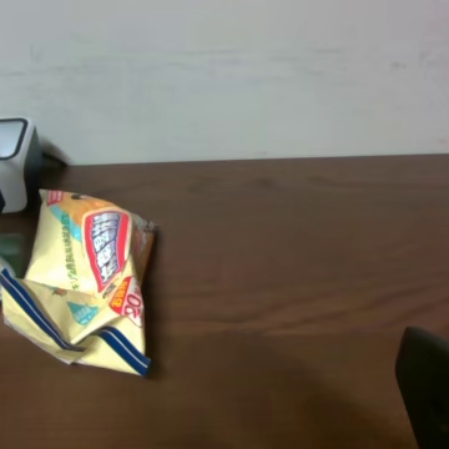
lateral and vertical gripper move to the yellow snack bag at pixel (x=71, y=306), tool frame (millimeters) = 80 to the left, then 100 down
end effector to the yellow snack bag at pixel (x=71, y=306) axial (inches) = 6.4
